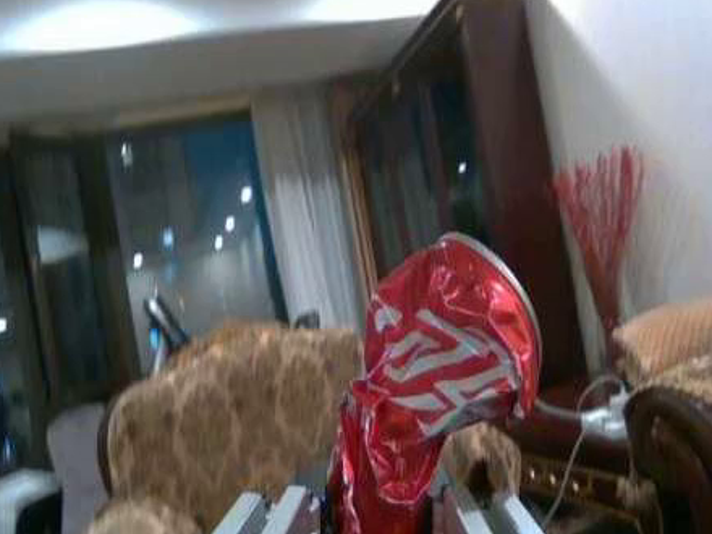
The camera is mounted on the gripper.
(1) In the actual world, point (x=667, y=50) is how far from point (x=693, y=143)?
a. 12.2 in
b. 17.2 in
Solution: a
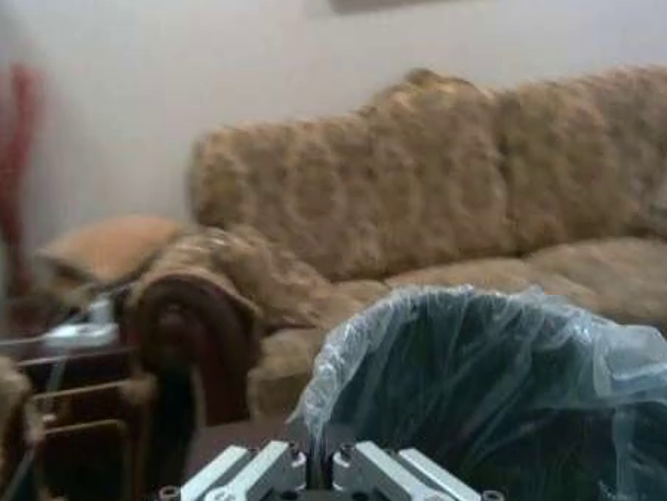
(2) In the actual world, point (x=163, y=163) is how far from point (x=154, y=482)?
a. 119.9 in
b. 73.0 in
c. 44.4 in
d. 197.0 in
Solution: c
